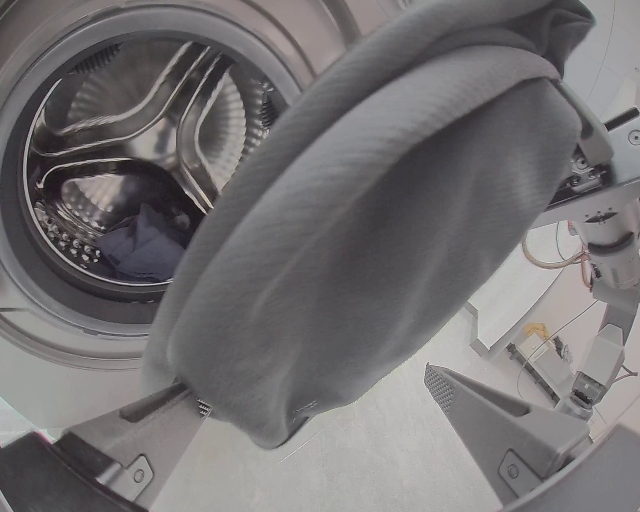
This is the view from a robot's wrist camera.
Q1. In this photo, does point [484, 309] lie less than 100 centimetres from the point the shot was taken from? Format: JSON
A1. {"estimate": false}

Q2. camera to point [512, 295] distance pls
(in cm) No need to be exact. Format: JSON
A2. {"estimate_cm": 146}

Q3. How much distance separates the camera from point [168, 90]? (in cm) No need to be exact. Format: JSON
A3. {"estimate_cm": 25}

Q4. Looking at this photo, is point [236, 129] farther from the camera than point [435, 437]? Format: JSON
A4. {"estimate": false}

Q5. What depth does the camera see point [505, 307] at? (in cm) No need to be exact. Format: JSON
A5. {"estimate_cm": 139}

